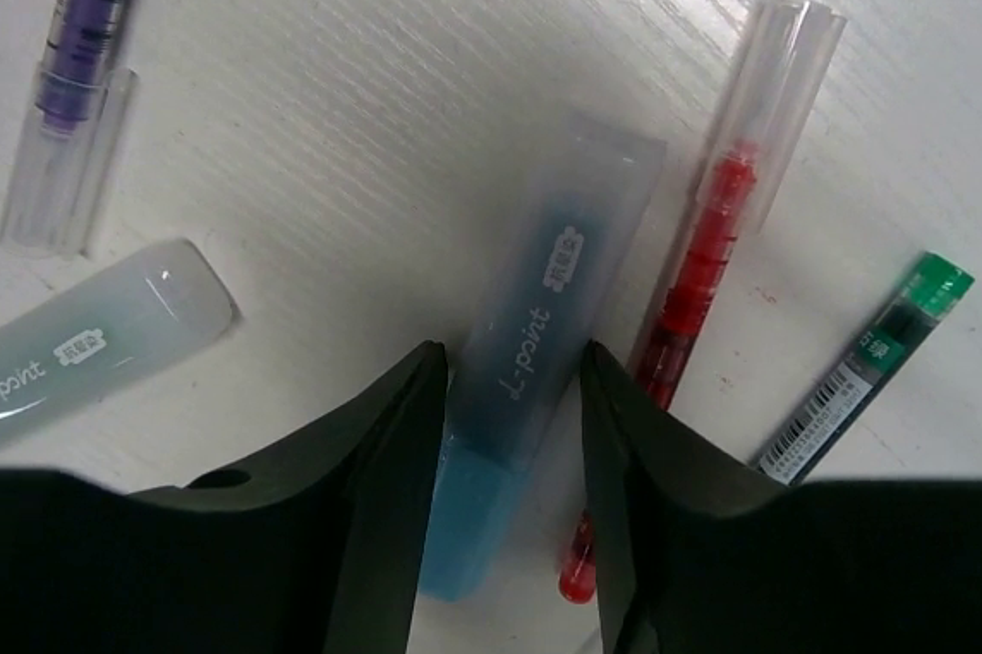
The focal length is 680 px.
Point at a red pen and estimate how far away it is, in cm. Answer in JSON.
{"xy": [790, 33], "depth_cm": 12.4}
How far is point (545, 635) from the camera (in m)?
0.18
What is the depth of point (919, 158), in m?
0.13
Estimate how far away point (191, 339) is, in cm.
14.8
